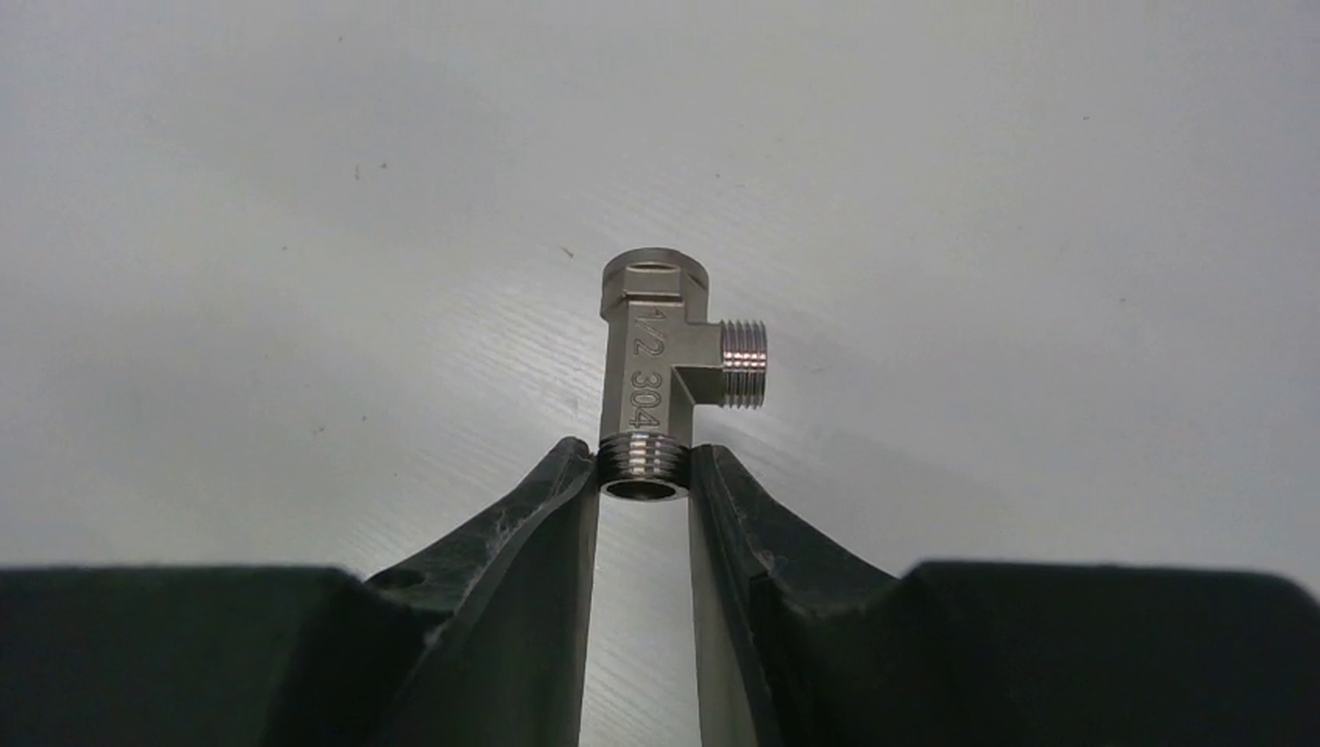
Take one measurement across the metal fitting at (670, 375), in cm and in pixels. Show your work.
Actual span ≈ 3.4 cm
Edge pixels: (606, 374), (765, 377)
Span in the image = √((765 − 606)² + (377 − 374)²) = 159 px
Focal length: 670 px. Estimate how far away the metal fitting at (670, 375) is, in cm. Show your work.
Distance = focal length × actual span ÷ span in the image = 670 × 3.4 ÷ 159 = 14.3 cm
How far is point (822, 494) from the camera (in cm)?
23.5
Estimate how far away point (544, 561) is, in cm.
8.4
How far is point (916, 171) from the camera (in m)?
0.260
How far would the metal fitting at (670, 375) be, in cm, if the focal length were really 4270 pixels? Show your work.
Distance = focal length × actual span ÷ span in the image = 4270 × 3.4 ÷ 159 = 91.3 cm
